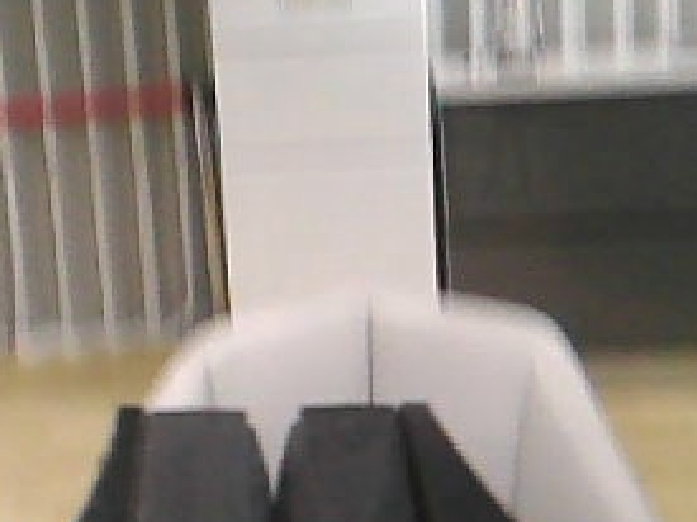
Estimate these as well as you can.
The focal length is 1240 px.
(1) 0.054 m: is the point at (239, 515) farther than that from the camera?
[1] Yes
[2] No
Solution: 1
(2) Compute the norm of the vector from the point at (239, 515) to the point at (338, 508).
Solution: 0.009 m
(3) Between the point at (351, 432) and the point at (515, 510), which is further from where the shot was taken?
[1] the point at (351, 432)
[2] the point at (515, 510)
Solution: 2
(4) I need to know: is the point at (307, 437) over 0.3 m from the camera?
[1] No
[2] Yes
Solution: 1
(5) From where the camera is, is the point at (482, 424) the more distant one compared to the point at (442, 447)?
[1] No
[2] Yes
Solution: 2
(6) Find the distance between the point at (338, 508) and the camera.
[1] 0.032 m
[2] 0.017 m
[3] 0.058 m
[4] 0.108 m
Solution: 4
